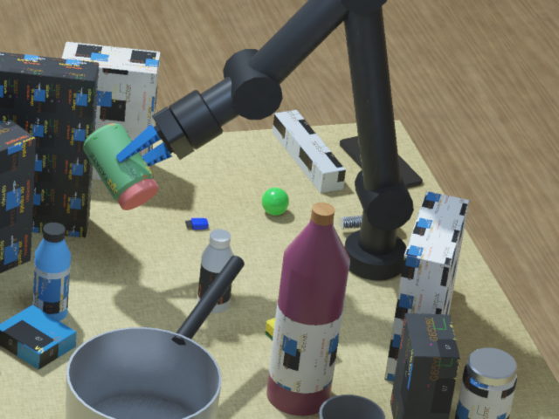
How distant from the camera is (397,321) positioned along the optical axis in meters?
2.92

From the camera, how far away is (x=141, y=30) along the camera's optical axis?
213.73 inches

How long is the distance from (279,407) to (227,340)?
161mm

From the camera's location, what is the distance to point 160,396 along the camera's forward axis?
2888mm

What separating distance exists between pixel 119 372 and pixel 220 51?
2.60 meters

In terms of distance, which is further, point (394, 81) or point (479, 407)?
point (394, 81)

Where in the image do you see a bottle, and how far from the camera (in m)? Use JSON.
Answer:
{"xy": [52, 272], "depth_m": 2.960}

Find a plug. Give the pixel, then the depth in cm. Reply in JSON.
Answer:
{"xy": [197, 223], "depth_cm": 322.7}

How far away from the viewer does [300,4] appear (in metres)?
5.63

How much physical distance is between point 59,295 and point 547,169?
2.30 meters

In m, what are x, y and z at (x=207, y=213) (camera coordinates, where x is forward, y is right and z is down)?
(3.271, -0.110, 0.006)

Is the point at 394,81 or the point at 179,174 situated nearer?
the point at 179,174

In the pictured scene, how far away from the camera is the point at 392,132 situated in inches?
120.09

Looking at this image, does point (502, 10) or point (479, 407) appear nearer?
point (479, 407)

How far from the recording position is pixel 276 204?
10.689 feet

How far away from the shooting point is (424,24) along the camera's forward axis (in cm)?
560.5

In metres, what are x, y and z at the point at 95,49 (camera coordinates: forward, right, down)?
(3.244, -0.279, -0.243)

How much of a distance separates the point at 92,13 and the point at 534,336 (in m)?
1.59

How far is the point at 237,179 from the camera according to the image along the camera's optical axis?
335.7 cm
